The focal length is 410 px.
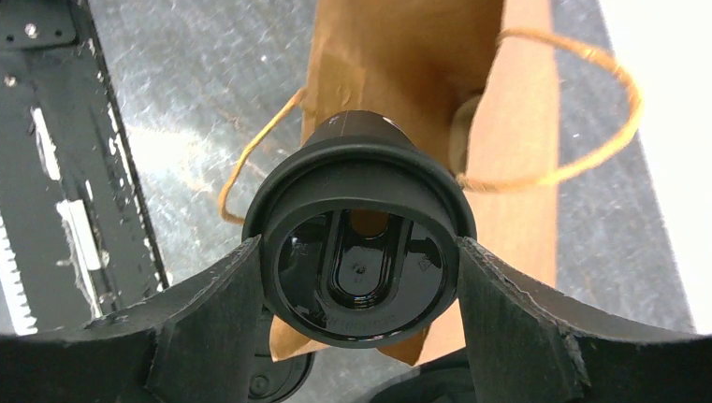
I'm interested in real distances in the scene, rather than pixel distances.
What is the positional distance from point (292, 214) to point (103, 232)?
0.365m

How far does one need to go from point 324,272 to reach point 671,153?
0.698m

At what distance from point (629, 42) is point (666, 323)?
1.465 feet

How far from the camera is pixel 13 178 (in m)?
0.389

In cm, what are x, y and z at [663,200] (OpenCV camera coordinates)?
(49.1, -0.2, 62.7)

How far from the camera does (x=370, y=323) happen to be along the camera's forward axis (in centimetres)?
15.0

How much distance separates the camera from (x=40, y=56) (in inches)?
15.91

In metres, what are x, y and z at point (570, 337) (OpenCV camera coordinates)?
(0.034, 0.021, 0.062)

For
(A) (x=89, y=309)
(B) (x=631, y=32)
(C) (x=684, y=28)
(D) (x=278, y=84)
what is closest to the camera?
(A) (x=89, y=309)

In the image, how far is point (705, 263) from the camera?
0.611m

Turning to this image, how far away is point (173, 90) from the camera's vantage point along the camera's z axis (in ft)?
1.444

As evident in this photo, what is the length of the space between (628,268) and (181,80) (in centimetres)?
66.3

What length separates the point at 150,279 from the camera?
0.417 metres

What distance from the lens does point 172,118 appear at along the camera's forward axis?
1.435ft

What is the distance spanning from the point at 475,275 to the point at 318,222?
55 millimetres

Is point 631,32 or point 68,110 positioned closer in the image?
point 68,110

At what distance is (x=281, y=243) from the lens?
13.4cm

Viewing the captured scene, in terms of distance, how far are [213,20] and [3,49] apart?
0.198 meters

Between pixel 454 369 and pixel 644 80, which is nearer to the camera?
pixel 454 369

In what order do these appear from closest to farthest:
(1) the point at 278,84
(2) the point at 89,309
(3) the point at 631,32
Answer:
(2) the point at 89,309 < (1) the point at 278,84 < (3) the point at 631,32

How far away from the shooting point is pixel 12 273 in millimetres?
383

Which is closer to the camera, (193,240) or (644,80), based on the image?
(193,240)

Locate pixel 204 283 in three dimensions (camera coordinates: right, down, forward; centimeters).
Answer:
(-3.7, 2.0, 9.8)
